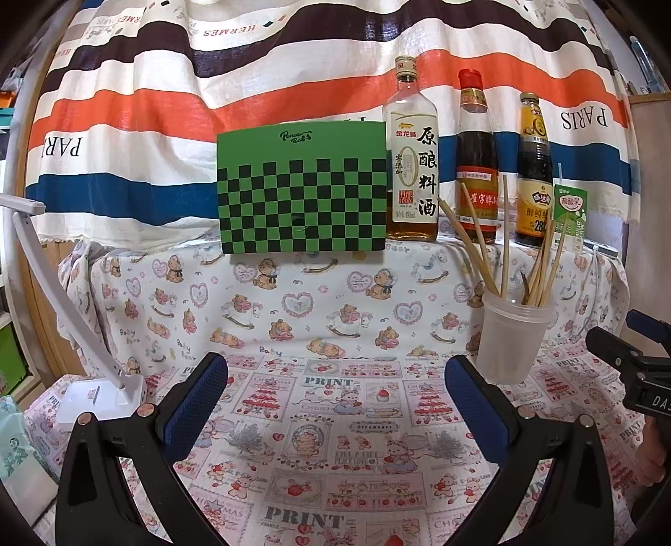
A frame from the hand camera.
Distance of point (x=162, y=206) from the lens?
11.5 inches

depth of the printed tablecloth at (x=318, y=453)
7.1 inches

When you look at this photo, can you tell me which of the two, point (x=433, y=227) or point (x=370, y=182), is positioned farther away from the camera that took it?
point (x=433, y=227)

